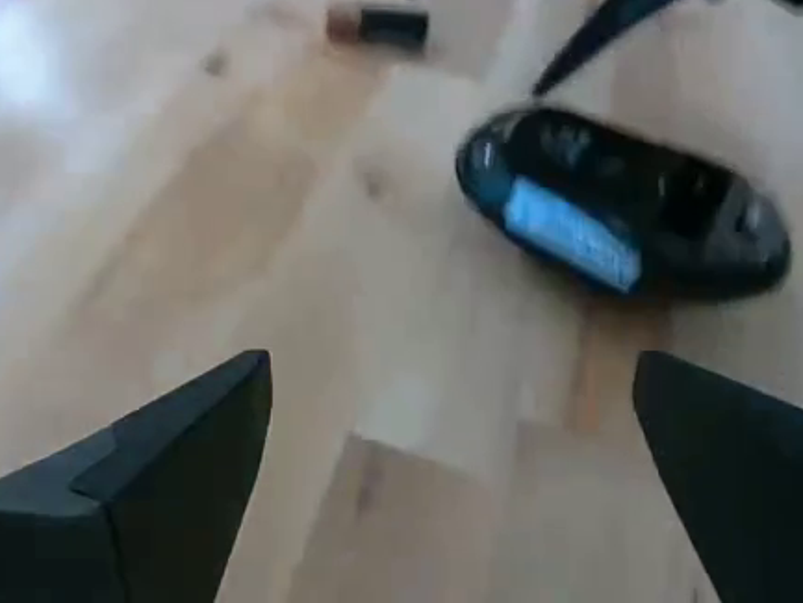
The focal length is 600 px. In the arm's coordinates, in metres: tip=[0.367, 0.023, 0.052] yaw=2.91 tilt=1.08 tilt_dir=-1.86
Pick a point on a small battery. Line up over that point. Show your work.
Small battery: pixel (377, 23)
Going straight down, the gripper lands at: (410, 501)
Error right in the picture ≈ -0.015 m
Error up in the picture ≈ 0.218 m
Picture right, in the arm's axes = (cos(yaw), sin(yaw)) = (cos(2.91), sin(2.91)) = (-0.973, 0.230)
Picture up, in the arm's axes = (-sin(yaw), cos(yaw)) = (-0.230, -0.973)
Move = error right * picture right + error up * picture up = -0.015 * (-0.973, 0.230) + 0.218 * (-0.230, -0.973) = (-0.036, -0.216) m
Target = tip + move = (0.367, 0.023) + (-0.036, -0.216) = (0.331, -0.193) m
Length of the move = sqrt((-0.036)^2 + (-0.216)^2) = 0.219 m
Lined up to begin with (within 0.02 m)? 0.219 >= 0.02, so no
